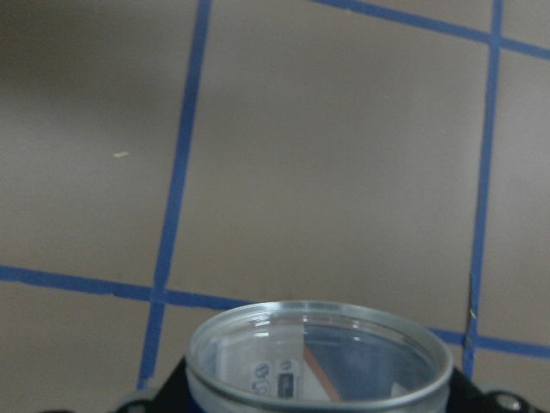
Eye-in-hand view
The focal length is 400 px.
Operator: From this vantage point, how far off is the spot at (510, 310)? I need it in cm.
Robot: About 30.4 centimeters
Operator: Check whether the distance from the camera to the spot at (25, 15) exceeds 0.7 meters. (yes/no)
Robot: No
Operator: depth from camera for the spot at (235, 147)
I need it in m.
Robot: About 0.288 meters
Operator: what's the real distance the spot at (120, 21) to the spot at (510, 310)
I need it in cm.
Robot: About 36.0 centimeters
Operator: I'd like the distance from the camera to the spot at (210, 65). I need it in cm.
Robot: About 29.1 centimeters
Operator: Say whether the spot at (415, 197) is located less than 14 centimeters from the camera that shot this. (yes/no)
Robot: No
